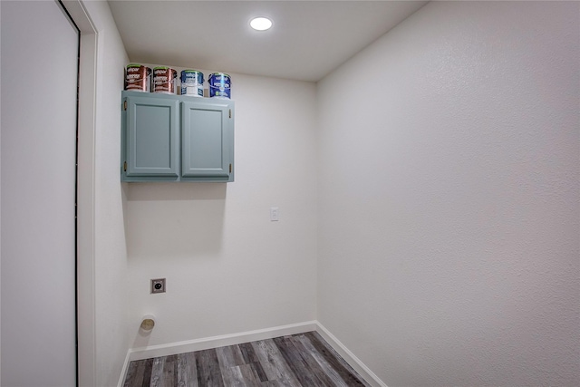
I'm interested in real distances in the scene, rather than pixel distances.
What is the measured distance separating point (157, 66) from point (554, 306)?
2.76 metres

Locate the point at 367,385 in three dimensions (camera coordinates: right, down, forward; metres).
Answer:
(0.53, 1.31, 2.09)

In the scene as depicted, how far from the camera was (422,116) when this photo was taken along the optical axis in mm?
1700

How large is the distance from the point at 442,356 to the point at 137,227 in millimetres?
2219

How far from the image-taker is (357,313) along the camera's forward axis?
7.48 ft

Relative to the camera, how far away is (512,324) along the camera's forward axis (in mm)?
1240

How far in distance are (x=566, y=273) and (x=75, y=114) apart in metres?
2.08

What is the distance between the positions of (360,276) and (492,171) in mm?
1221

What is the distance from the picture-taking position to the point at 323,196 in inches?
110

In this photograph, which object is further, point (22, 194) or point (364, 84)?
point (364, 84)

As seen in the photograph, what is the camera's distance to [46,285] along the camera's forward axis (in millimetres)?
1130

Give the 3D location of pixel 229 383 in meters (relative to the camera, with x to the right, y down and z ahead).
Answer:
(-0.42, 1.31, 2.11)

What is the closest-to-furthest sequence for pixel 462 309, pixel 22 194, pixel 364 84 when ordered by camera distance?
pixel 22 194
pixel 462 309
pixel 364 84

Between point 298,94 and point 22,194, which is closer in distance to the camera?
point 22,194

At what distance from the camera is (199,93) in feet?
7.67

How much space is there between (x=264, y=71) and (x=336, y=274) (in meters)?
1.82

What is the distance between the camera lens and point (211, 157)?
7.66 ft

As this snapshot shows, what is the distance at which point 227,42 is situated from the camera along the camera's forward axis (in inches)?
82.1

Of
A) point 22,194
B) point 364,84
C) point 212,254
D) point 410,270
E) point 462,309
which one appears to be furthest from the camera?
point 212,254

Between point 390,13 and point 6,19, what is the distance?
5.65 feet

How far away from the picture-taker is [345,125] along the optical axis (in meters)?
2.43

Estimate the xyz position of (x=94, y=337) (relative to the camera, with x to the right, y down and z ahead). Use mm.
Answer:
(-932, 688, 1461)
